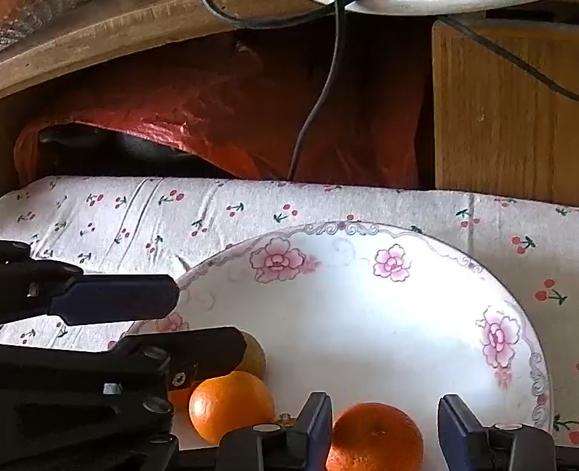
Question: depth from camera for the spot at pixel (274, 56)
Give it in inches. Round it. Write numbers in words.
Answer: fifteen inches

Question: depth from camera for the spot at pixel (301, 56)
Give it in inches. Round it. Write numbers in words.
Answer: fifteen inches

Question: depth from camera for the spot at pixel (276, 457)
Give it in inches. Round it. Write numbers in words.
Answer: four inches

